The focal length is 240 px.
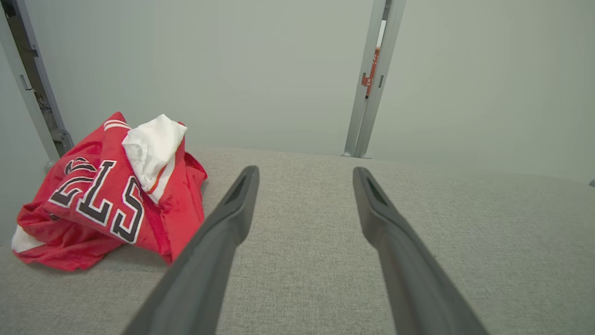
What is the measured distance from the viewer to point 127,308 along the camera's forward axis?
0.636 feet

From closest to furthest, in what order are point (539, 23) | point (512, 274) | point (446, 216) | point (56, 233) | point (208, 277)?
point (208, 277), point (56, 233), point (512, 274), point (446, 216), point (539, 23)

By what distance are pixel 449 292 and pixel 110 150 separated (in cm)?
29.2

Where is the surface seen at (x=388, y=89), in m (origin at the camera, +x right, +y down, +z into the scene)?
(0.268, -0.230, 0.680)

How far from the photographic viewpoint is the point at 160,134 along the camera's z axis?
0.29 meters

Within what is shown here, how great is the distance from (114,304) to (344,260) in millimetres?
217

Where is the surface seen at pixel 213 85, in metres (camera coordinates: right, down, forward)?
(-0.248, -0.243, 0.679)

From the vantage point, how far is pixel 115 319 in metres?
0.19

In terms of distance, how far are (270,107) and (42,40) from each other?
0.68m

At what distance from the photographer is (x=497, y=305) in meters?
0.22

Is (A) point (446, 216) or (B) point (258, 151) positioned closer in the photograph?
(A) point (446, 216)

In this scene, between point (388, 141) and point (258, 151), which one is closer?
point (258, 151)

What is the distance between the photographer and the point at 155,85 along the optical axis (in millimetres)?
679

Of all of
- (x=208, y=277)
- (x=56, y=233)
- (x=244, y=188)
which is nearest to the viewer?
(x=208, y=277)

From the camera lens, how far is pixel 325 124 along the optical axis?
2.418 feet

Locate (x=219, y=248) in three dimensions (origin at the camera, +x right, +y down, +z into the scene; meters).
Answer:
(-0.023, 0.024, 0.069)

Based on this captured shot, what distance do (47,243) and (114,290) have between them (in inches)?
3.89

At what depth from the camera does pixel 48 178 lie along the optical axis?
0.853ft

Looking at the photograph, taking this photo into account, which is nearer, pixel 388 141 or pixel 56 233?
pixel 56 233

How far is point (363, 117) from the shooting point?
0.72 m

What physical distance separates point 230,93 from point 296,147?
0.867 feet

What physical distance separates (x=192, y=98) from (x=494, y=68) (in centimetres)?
88.9

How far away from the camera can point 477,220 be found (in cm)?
32.7
